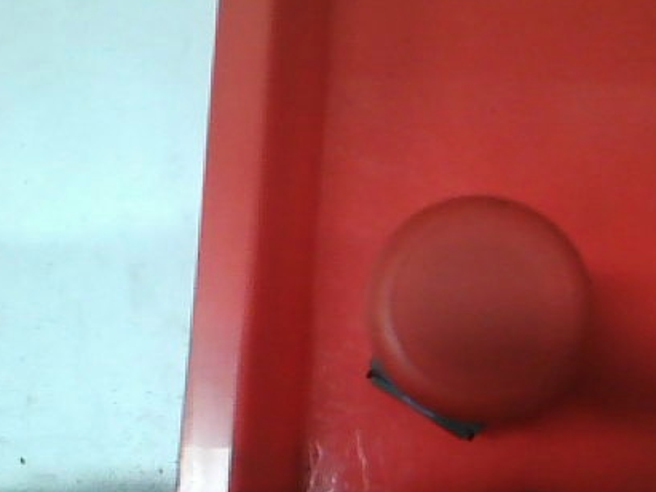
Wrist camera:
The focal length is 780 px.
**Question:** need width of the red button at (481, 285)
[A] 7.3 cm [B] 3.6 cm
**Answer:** B

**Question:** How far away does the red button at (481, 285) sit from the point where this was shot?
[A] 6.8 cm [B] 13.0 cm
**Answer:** B

